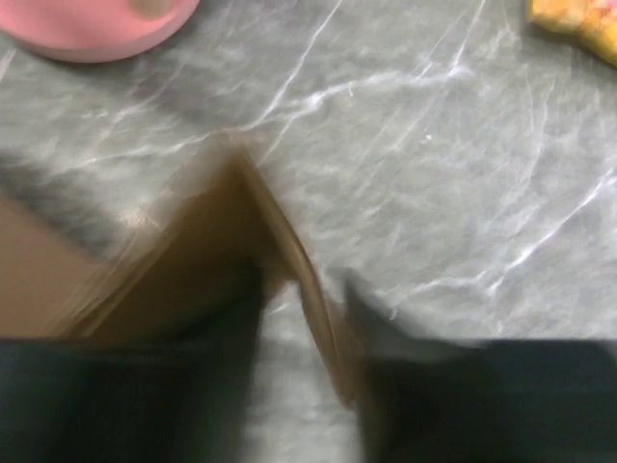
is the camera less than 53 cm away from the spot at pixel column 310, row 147 yep
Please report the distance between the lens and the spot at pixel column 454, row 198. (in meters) 0.321 m
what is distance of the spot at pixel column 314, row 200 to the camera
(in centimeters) 30.2 cm
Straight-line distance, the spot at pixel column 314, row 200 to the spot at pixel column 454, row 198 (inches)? 4.7 in
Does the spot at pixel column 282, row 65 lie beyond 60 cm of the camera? nope
